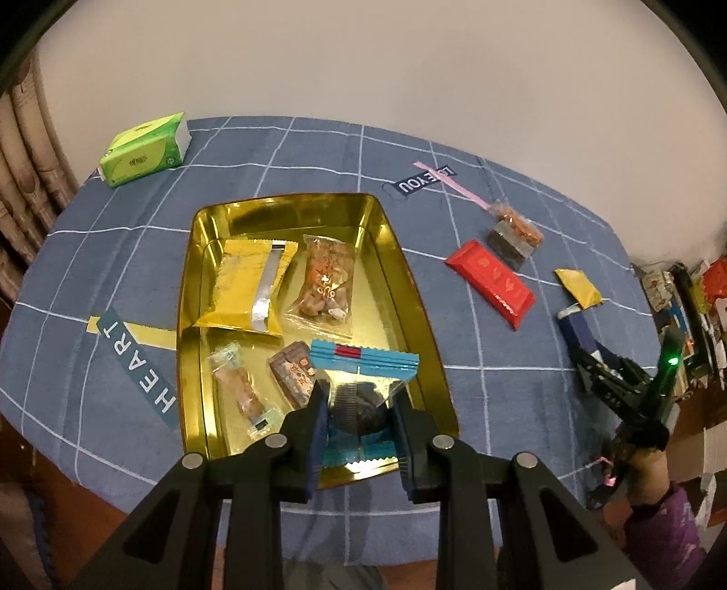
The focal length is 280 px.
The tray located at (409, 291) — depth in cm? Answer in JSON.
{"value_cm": 21.9}
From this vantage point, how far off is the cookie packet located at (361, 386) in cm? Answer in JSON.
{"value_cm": 9.7}
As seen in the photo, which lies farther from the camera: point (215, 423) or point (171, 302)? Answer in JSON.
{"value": "point (171, 302)"}
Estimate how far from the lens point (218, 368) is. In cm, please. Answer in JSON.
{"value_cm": 19.7}
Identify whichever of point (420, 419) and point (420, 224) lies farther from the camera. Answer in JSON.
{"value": "point (420, 224)"}
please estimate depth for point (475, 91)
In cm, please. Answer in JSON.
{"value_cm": 33.7}
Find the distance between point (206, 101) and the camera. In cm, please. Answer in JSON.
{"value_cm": 35.1}
